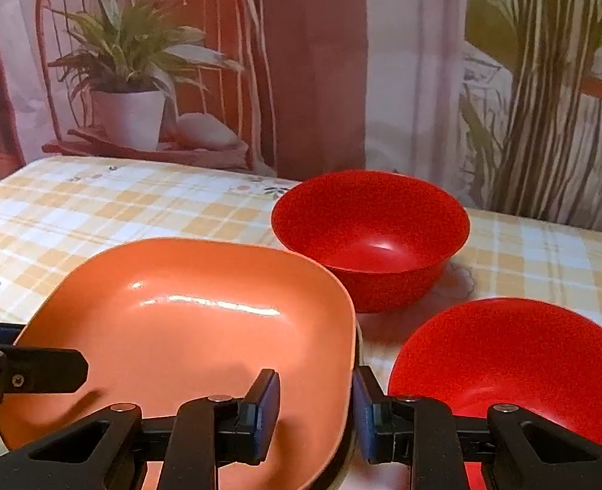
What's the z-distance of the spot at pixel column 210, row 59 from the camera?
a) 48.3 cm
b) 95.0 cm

a

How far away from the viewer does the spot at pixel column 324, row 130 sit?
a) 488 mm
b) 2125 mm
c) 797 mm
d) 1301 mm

a

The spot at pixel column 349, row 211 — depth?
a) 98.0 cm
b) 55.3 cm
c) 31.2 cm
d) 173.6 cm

c

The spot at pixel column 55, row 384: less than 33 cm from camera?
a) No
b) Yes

b

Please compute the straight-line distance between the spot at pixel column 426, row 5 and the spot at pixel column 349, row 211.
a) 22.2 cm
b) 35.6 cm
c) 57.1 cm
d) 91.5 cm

a

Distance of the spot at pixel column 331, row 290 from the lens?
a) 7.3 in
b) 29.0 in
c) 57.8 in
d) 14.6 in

a

